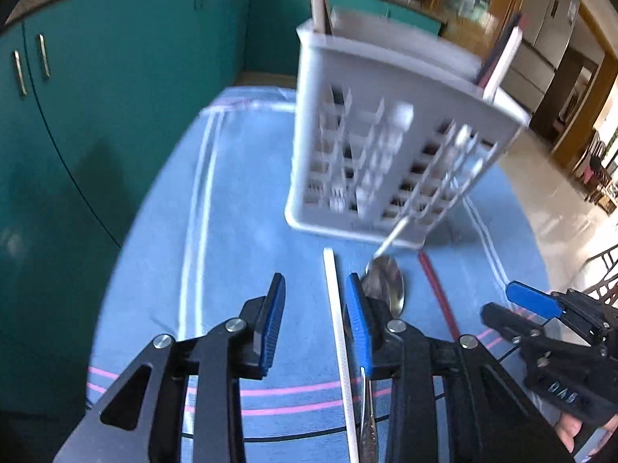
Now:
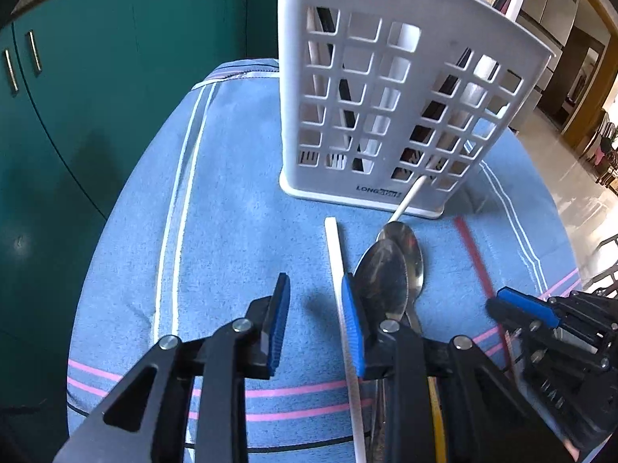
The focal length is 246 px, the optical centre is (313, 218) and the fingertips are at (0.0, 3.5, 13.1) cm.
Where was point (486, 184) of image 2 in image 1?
[465, 217]
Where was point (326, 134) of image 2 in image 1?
[328, 183]
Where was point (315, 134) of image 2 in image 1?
[320, 182]
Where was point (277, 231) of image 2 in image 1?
[284, 259]
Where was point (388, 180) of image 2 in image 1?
[378, 219]
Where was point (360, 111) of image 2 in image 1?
[358, 167]
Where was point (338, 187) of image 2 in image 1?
[336, 223]
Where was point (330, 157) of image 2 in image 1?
[331, 200]
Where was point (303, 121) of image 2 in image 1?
[311, 171]
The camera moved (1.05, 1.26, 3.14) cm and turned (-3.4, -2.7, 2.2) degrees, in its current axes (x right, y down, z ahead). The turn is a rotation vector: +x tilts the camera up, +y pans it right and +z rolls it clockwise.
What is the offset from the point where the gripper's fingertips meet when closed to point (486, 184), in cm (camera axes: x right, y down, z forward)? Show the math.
Same point in image 1: (465, 217)
Lens distortion: too large to triangulate
Depth by eye ≈ 21.2 cm
Right of the camera ≈ 18.3 cm
Down from the camera ≈ -3.5 cm
From the fingertips = (right, down, depth) - fingertips = (18.3, -3.5, 21.2) - (0.0, 3.5, 13.1) = (18.3, -7.0, 8.1) cm
Between the fingers? no
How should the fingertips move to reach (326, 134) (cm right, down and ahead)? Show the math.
Same point in image 1: (328, 183)
Lens distortion: too large to triangulate
Depth by eye ≈ 13.2 cm
Right of the camera ≈ 0.7 cm
Down from the camera ≈ -4.7 cm
From the fingertips = (right, down, depth) - fingertips = (0.7, -4.7, 13.2) - (0.0, 3.5, 13.1) = (0.7, -8.2, 0.1) cm
Between the fingers? no
